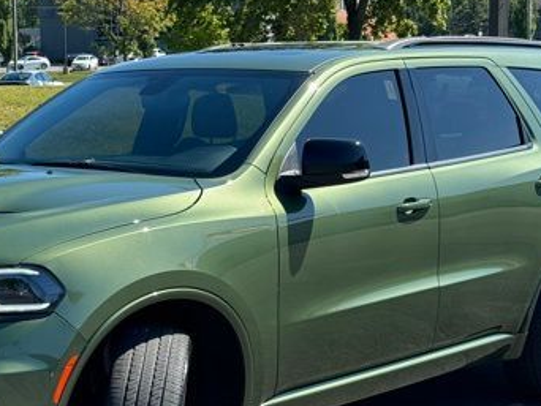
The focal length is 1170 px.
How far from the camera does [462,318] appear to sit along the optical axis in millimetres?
5314

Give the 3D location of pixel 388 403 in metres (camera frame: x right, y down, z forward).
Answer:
(0.62, 1.06, 6.16)

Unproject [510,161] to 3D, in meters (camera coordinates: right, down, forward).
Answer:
(1.13, -0.19, 5.67)

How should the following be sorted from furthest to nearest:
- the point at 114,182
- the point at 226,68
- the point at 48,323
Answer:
1. the point at 226,68
2. the point at 114,182
3. the point at 48,323

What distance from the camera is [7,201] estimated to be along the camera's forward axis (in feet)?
13.3

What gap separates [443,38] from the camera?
238 inches

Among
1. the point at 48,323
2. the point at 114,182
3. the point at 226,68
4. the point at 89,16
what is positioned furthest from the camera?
the point at 89,16

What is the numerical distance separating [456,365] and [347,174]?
125 centimetres

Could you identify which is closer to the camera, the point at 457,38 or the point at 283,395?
the point at 283,395

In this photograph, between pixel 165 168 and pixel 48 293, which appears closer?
pixel 48 293

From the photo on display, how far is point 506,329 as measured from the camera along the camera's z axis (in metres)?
5.66

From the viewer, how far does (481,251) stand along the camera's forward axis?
17.7 feet

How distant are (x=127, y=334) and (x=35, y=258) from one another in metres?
0.47

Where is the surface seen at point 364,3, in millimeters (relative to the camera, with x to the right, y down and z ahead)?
(2824, -6016, 36003)

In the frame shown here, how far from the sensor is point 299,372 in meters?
4.54

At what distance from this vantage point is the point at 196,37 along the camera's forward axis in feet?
124

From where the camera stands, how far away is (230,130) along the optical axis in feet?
15.6

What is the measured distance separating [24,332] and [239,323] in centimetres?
91

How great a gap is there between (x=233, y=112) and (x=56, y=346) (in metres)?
1.56

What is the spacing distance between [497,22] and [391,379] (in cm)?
835

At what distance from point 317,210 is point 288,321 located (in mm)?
460

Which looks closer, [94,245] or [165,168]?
[94,245]

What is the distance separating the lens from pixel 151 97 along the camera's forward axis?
516cm
